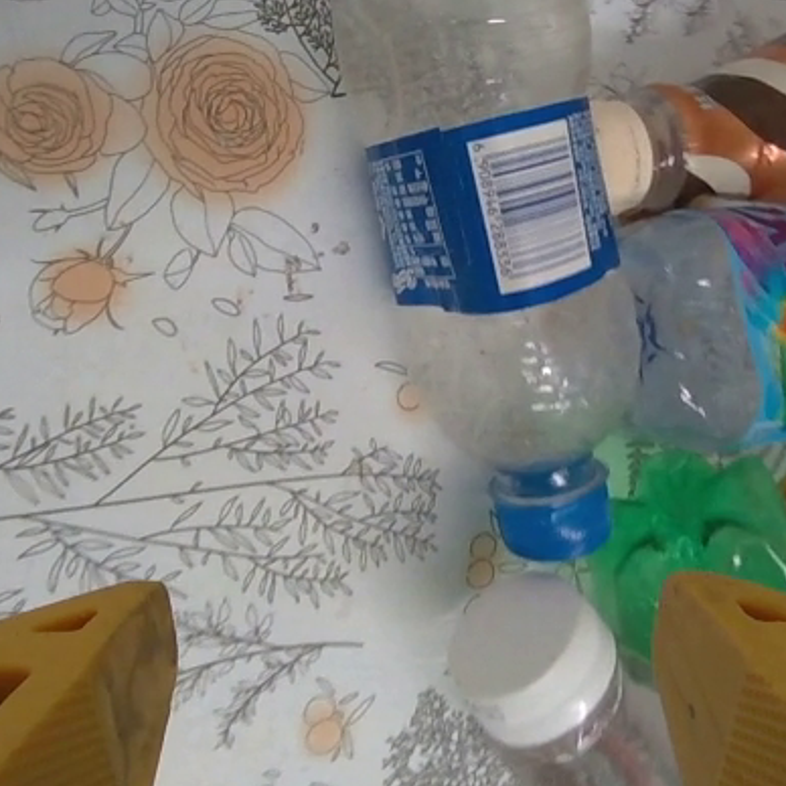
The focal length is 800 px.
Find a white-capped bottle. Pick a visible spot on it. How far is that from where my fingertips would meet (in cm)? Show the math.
Where the fingertips would meet: at (414, 617), depth ≈ 9.3 cm
White-capped bottle: at (537, 669), depth ≈ 18.4 cm
Ahead = object depth − fingertip depth = 18.4 − 9.3 = 9.1 cm
Right of the fingertips ≈ 3.0 cm
Down from the fingertips ≈ 4.6 cm
Straight-line distance = √(ahead² + right² + down²) = √(9.1² + 3.0² + 4.6²) = 10.6 cm
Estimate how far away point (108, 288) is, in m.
0.186
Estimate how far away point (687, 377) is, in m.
0.210
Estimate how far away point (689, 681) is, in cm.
8.4
